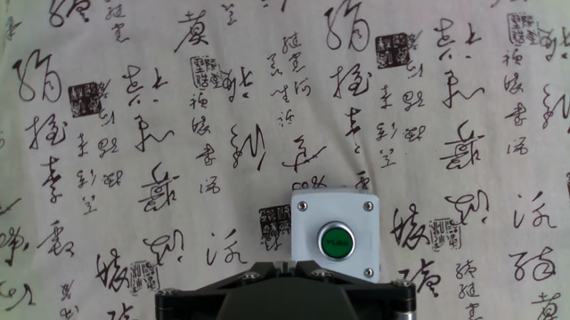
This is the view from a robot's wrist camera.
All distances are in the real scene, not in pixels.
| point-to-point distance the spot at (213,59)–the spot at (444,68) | 22.0 centimeters |
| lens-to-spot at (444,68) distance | 38.1 centimeters |
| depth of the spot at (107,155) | 39.3 centimeters |
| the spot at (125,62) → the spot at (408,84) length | 27.2 centimeters |
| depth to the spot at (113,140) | 39.2 centimeters |
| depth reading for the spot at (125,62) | 38.9 centimeters |
